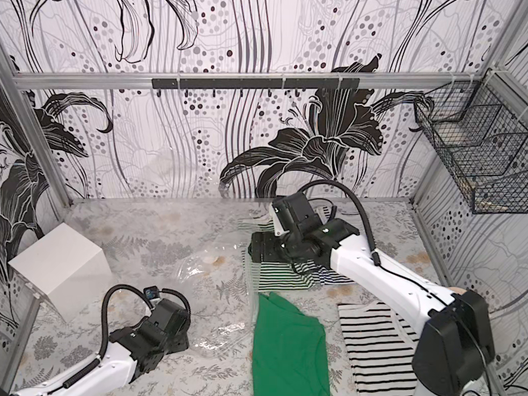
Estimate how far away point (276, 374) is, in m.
0.859
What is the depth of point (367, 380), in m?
0.852
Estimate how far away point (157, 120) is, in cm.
104.9
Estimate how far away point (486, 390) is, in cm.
84.3
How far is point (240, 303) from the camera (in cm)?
98.8
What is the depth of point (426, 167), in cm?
117.8
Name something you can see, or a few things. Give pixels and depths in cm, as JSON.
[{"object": "black wire basket", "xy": [496, 143], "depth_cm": 91.8}]
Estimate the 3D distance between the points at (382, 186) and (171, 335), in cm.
90.7
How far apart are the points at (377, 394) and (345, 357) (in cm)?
10.2
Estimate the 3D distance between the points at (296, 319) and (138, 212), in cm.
60.5
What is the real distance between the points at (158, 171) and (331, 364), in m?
0.757
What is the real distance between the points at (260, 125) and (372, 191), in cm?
47.3
